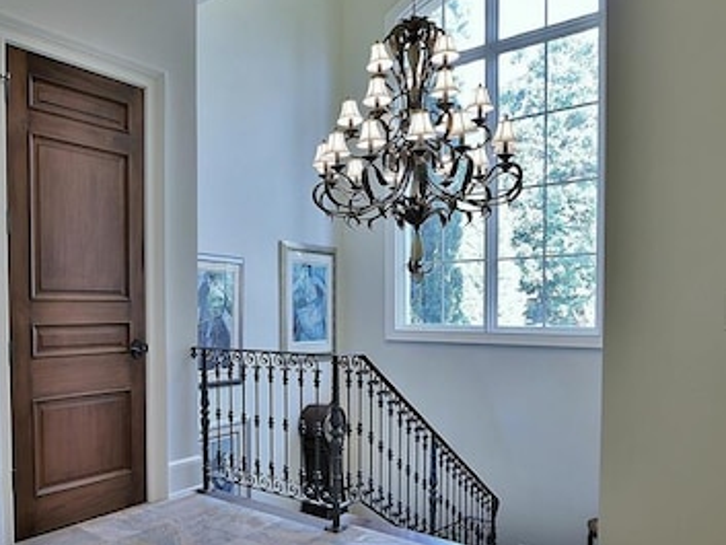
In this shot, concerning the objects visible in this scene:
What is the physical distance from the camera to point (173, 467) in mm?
3446

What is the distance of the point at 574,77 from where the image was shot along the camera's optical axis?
241 inches

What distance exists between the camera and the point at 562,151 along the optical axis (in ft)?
20.0

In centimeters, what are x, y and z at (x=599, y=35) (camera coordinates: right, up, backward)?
(206, 209, -602)

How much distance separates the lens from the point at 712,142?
2327mm

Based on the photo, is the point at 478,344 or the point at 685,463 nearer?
the point at 685,463

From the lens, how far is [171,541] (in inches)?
109

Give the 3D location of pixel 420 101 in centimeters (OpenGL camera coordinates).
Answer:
(31, 98, -373)

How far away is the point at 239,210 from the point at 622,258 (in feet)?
12.6

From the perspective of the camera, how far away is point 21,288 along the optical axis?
2.74m

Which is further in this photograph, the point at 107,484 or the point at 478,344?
the point at 478,344

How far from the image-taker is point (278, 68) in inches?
244

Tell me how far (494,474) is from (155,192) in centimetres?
431

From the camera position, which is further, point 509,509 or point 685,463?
point 509,509

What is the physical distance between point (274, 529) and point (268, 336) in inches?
115

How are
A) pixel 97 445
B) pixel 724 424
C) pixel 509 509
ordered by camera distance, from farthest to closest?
pixel 509 509 > pixel 97 445 > pixel 724 424

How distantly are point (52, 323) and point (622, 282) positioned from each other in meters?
2.58

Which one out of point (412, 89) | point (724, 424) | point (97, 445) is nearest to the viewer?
point (724, 424)

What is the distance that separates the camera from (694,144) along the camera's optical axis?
2357 millimetres

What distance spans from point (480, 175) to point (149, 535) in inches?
108

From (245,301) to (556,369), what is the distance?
2.91 meters

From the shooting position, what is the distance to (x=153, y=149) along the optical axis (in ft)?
11.4

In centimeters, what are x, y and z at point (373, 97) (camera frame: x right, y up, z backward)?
(3, 102, -373)
